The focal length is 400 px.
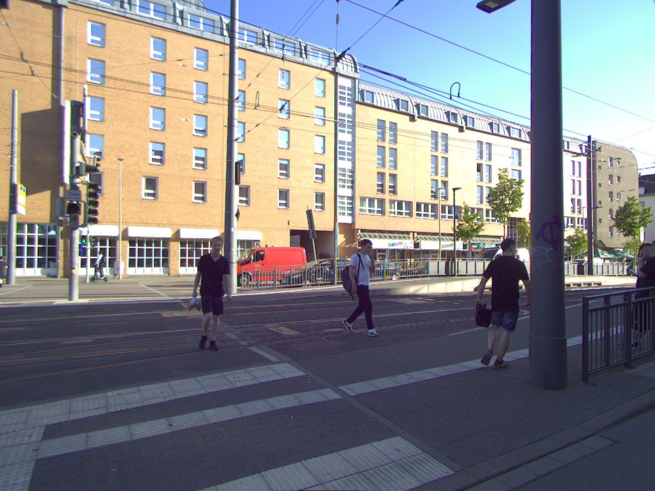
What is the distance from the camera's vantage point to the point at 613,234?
216ft

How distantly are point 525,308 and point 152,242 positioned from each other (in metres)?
32.5

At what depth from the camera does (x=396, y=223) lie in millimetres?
44923

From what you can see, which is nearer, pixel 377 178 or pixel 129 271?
pixel 129 271

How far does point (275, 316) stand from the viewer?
9.28 meters

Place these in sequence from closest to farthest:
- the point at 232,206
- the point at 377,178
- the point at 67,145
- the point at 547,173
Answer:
1. the point at 547,173
2. the point at 232,206
3. the point at 67,145
4. the point at 377,178

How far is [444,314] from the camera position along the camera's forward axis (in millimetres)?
9727

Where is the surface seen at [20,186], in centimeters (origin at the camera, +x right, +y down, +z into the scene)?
(-1976, -362, 2612)

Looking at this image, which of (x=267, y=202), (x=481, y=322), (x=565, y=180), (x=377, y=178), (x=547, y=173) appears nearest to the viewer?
(x=547, y=173)

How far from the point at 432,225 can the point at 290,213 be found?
59.9 ft

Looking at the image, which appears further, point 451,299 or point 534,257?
point 451,299

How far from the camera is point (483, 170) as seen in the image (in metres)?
52.3

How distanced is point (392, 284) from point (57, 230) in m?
26.3

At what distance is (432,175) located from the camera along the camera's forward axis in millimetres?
47590

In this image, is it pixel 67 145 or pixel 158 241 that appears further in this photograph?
pixel 158 241

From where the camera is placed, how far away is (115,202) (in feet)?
103

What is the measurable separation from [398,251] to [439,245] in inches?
210

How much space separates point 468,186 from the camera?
5051 centimetres

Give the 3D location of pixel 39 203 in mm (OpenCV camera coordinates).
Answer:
(-20734, -2917, 29175)

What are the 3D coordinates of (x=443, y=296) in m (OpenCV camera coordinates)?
(4.10, 1.73, 14.25)

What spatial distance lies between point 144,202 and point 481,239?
128 ft

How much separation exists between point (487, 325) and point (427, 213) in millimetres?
43591

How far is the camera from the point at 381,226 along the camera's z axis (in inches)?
1727
